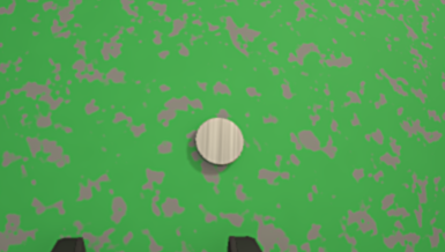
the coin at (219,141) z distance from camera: 6.2 inches
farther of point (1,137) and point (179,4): point (179,4)
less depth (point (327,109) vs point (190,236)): point (190,236)
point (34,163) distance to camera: 5.5 inches
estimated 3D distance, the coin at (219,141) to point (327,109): 2.1 inches
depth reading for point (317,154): 6.5 inches
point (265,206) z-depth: 6.1 inches
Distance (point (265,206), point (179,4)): 3.7 inches
